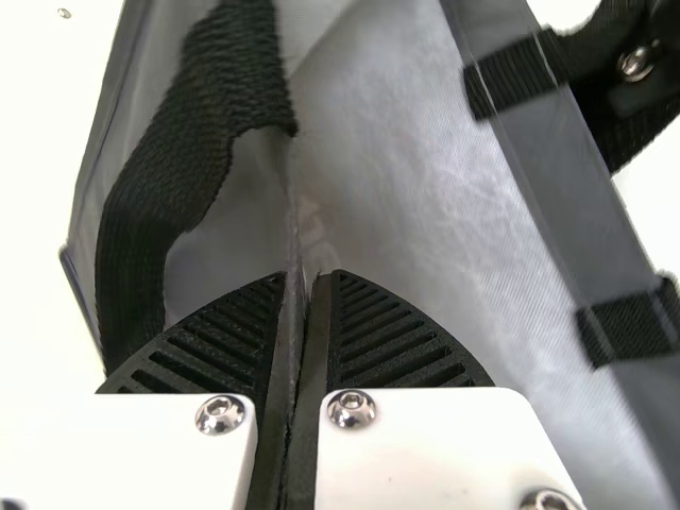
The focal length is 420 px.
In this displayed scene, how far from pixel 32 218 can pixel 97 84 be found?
0.186 metres

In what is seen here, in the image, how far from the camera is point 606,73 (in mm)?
166

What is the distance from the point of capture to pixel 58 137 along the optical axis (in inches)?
17.61

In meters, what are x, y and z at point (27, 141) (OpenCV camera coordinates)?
(-0.326, -0.117, 0.429)

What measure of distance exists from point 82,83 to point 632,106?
1.780 feet

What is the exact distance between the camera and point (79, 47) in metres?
0.494

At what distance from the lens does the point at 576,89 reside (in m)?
0.173

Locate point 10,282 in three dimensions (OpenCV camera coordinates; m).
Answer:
(-0.305, 0.025, 0.380)

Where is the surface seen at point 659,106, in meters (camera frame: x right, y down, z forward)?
(0.126, -0.058, 0.163)

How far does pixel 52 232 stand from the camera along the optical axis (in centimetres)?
41.3

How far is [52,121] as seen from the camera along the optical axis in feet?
1.475

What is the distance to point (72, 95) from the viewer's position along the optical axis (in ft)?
1.545

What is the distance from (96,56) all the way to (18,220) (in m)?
0.231

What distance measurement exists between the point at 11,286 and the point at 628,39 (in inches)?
18.95

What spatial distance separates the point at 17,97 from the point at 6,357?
0.274m

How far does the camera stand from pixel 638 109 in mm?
166

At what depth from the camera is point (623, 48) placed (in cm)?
16.0

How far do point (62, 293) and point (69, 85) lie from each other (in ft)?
0.807
